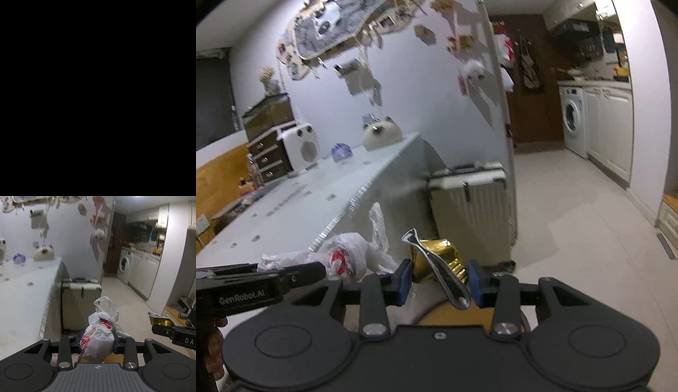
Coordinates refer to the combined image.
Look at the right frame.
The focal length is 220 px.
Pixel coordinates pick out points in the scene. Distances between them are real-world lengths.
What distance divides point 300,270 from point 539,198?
1.81 meters

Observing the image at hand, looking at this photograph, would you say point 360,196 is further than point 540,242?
No

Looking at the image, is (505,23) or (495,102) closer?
(495,102)

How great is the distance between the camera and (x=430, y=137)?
1.07 m

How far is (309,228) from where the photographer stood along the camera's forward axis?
37.3 centimetres

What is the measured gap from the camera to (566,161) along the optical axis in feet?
7.32

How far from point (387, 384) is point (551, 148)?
3.18 metres

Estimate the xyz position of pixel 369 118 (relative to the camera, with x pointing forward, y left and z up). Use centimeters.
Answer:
(106.2, 38.3, 47.2)

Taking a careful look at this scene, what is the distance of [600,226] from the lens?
4.009 ft

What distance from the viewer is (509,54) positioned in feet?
7.10

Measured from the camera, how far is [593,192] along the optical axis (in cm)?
157.5

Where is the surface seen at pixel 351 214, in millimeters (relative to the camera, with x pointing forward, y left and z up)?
(422, 181, -10)

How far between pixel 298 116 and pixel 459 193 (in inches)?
42.91

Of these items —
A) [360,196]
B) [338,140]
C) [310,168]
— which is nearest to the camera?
[360,196]

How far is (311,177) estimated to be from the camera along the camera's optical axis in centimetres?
80.8

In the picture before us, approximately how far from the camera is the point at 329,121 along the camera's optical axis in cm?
108.5

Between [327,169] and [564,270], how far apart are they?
1238mm
